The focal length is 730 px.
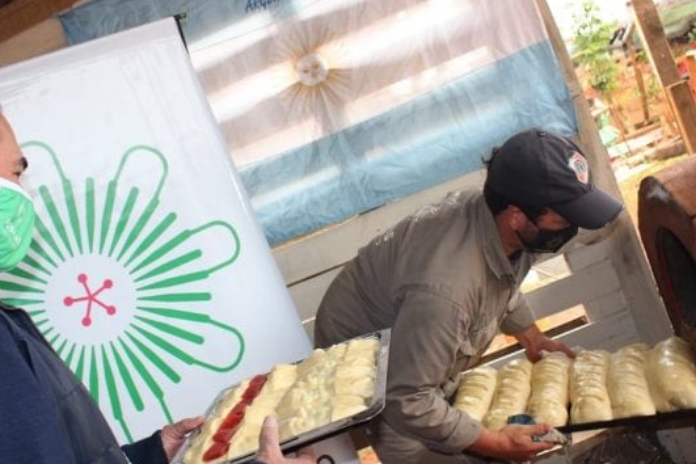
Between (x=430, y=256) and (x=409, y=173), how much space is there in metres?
1.53

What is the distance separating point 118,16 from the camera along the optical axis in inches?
172

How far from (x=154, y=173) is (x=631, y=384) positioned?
82.2 inches

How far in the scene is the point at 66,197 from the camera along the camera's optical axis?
10.1ft

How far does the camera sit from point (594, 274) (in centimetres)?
417

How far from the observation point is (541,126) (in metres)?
4.09

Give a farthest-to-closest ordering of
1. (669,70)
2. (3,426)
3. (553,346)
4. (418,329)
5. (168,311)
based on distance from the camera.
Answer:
(669,70), (553,346), (168,311), (418,329), (3,426)

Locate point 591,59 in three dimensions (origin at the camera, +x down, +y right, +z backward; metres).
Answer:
(-2.71, 3.83, -11.88)

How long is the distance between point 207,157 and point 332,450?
1326 millimetres

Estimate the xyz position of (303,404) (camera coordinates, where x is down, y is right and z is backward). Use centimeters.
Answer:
(57, -15, -239)

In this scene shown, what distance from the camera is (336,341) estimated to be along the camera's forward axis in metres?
3.28

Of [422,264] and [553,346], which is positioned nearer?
[422,264]

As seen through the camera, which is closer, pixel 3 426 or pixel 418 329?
pixel 3 426

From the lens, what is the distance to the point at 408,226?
3.01 metres

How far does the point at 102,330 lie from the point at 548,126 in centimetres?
258

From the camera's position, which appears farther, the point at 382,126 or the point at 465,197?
the point at 382,126

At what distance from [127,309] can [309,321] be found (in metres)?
1.48

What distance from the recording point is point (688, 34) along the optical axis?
610 inches

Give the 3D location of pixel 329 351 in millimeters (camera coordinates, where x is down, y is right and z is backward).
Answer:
(463, -71, -2812)

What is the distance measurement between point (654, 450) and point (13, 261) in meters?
3.37

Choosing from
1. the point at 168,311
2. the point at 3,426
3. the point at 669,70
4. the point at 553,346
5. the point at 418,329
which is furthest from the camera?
the point at 669,70

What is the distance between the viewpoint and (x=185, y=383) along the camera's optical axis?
307 cm

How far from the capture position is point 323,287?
170 inches
